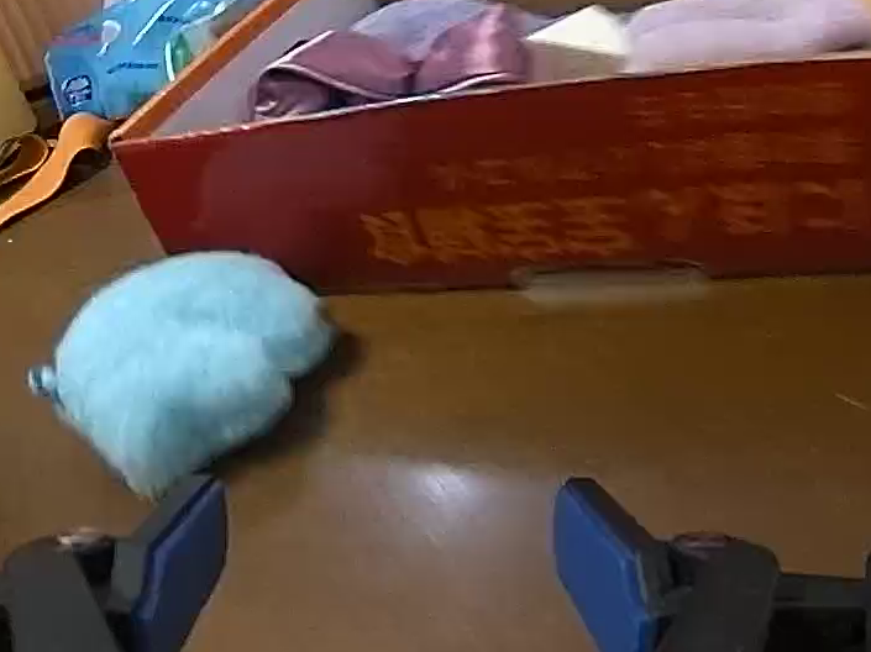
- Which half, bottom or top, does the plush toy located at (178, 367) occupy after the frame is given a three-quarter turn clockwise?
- Bottom.
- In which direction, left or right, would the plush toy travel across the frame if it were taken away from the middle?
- Left.
